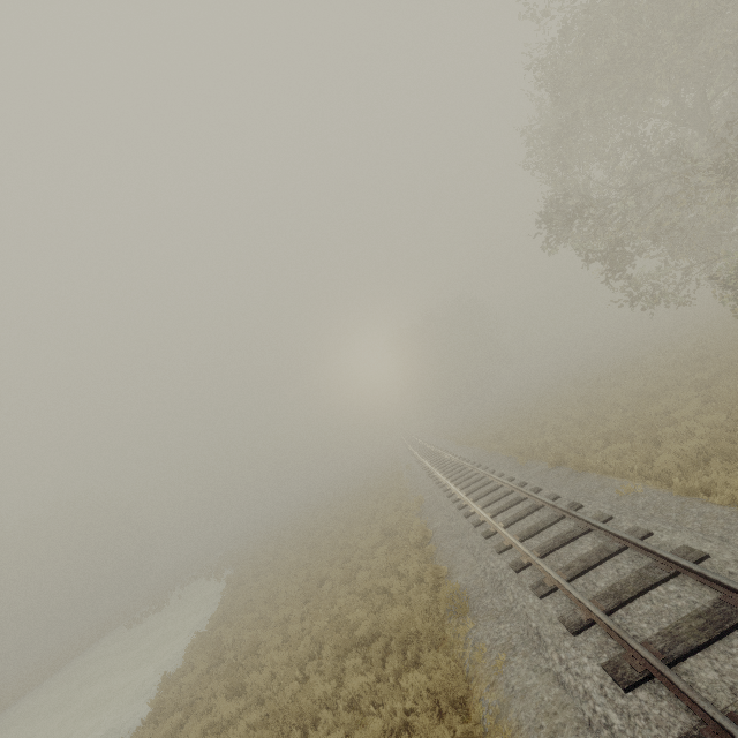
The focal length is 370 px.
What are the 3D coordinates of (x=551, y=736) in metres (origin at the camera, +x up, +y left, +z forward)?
(-4.59, -2.29, 4.61)

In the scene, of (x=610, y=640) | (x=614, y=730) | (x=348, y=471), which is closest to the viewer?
(x=614, y=730)

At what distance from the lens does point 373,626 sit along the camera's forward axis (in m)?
10.0

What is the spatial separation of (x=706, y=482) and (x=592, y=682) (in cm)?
583

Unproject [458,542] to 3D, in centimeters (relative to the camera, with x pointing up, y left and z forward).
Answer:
(-552, -284, 1174)

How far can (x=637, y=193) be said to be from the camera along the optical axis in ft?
53.1

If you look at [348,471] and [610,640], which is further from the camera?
[348,471]

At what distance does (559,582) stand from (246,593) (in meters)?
18.1

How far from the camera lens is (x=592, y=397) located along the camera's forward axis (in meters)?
21.8

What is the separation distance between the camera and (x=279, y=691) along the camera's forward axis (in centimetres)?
904

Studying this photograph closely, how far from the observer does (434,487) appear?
20.0 metres

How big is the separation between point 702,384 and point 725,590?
41.9 feet

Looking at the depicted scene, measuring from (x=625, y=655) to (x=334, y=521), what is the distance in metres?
23.6

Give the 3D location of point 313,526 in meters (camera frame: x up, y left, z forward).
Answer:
(-12.98, 4.61, 30.42)

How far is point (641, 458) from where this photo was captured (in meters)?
10.8

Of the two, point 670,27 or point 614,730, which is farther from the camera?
point 670,27

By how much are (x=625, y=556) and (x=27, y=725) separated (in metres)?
32.5

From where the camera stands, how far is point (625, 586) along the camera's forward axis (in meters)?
6.04

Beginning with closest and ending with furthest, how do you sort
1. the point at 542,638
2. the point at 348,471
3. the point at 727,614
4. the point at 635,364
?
the point at 727,614
the point at 542,638
the point at 635,364
the point at 348,471
